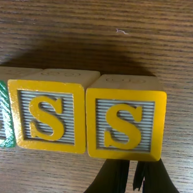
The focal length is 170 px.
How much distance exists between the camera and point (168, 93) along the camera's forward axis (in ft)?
0.292

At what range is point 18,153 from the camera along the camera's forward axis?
0.402 feet

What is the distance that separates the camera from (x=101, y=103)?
67 mm

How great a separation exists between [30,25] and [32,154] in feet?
0.260

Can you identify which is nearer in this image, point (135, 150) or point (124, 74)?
point (135, 150)

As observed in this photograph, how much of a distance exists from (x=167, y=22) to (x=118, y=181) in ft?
0.245

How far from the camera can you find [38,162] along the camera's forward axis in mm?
121

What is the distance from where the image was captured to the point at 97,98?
0.067m

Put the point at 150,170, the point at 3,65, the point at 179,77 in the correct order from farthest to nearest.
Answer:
the point at 3,65, the point at 179,77, the point at 150,170

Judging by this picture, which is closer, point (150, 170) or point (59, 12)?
point (150, 170)

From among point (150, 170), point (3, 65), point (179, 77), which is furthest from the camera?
point (3, 65)

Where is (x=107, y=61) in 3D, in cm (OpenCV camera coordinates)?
(0.6, -1.8, 9.2)

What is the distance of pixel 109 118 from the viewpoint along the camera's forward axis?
0.224 ft

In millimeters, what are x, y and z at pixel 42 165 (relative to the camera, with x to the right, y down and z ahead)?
(-35, 46, 121)

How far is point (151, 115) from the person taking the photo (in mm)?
65

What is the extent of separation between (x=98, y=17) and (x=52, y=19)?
0.077 feet

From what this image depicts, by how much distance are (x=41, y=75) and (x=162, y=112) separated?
5.4cm

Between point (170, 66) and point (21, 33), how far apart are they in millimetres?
80

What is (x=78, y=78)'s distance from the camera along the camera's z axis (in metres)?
0.076

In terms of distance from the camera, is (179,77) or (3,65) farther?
(3,65)

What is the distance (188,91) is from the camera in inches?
3.39

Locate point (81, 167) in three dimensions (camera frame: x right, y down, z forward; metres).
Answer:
(-0.009, 0.046, 0.115)

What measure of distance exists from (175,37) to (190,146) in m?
0.062
